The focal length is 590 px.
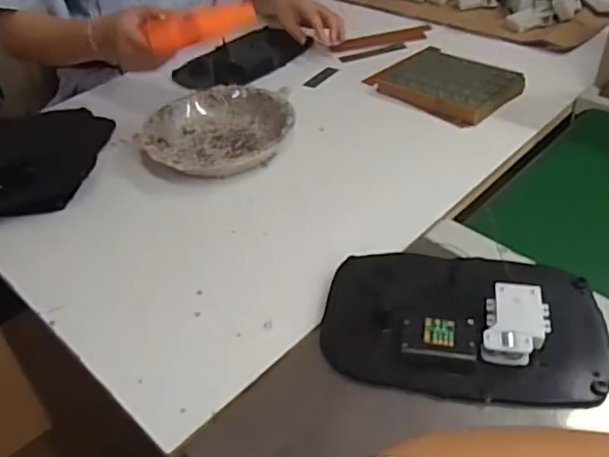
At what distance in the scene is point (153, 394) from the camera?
0.50m

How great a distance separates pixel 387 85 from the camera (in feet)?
2.78

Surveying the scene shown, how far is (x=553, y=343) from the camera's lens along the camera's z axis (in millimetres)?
472

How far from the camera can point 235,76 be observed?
0.93 metres

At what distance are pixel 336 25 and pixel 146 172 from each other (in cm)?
39.6

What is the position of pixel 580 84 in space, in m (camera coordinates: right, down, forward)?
(0.373, -0.195, 0.794)

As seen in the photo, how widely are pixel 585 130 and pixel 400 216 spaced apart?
1.025ft

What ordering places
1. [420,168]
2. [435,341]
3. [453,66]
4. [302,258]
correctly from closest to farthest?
1. [435,341]
2. [302,258]
3. [420,168]
4. [453,66]

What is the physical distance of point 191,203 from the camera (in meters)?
0.68

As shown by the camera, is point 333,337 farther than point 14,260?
No

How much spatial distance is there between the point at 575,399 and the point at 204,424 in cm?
28.2

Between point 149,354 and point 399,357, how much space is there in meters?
0.22

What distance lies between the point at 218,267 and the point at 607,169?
0.52 meters

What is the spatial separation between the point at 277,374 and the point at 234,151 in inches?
13.86

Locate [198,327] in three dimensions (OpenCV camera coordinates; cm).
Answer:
(-9.6, 9.0, 54.5)

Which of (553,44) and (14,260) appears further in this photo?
(553,44)

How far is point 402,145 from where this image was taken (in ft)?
2.42

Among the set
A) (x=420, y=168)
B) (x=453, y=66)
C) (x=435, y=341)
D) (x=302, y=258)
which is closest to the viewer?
(x=435, y=341)

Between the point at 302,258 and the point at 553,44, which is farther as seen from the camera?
the point at 553,44

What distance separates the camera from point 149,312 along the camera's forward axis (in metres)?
0.57

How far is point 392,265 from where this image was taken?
1.777ft

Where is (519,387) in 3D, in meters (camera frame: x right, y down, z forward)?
(0.165, 0.122, 0.459)

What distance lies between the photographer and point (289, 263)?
0.60 metres
